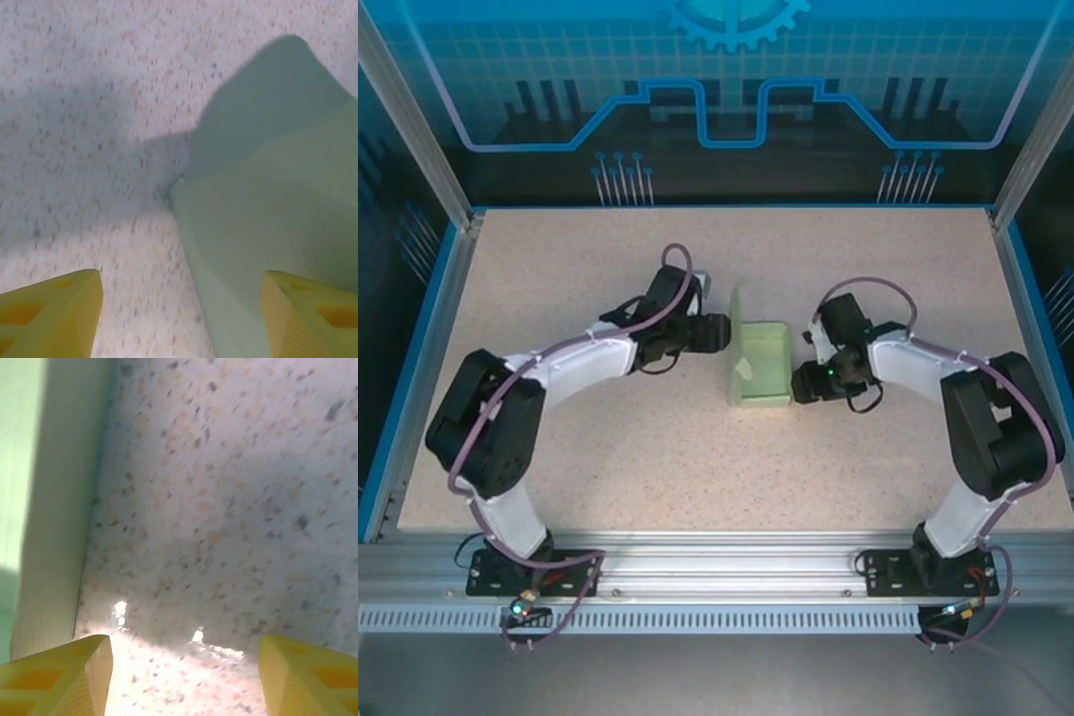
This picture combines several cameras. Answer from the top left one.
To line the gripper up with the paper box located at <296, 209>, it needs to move 4 centimetres right.
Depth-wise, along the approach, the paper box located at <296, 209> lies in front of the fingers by 1 centimetre.
